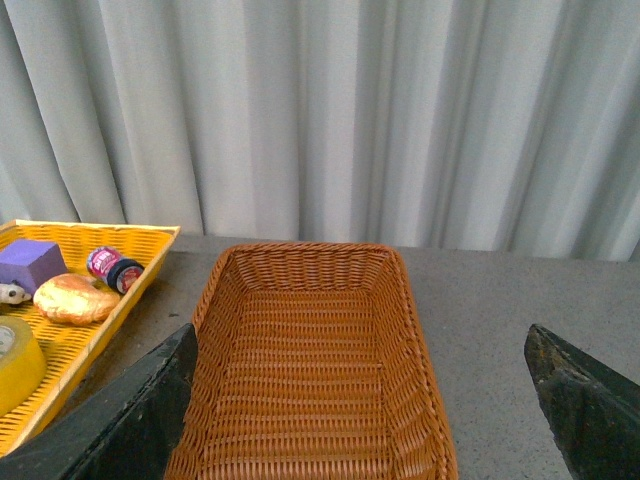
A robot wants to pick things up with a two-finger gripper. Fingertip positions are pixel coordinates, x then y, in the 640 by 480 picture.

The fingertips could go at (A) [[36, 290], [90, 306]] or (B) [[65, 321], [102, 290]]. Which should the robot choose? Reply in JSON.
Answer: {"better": "B", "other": "finger_hits_object"}

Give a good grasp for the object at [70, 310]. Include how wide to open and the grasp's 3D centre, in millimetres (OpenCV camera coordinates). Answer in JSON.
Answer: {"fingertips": [[34, 319], [90, 280]], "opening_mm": 86, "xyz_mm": [-327, 69, 505]}

